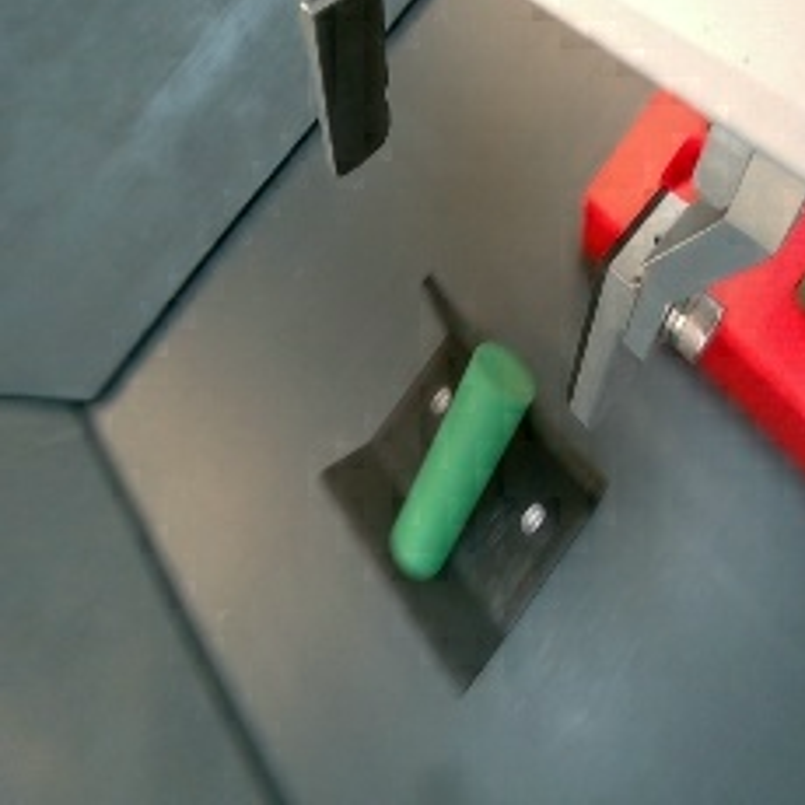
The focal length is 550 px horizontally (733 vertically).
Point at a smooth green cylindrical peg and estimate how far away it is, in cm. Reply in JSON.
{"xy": [495, 390], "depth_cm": 25.1}
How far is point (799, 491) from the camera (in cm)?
29.5
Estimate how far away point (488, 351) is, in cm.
26.9
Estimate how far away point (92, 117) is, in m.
0.366
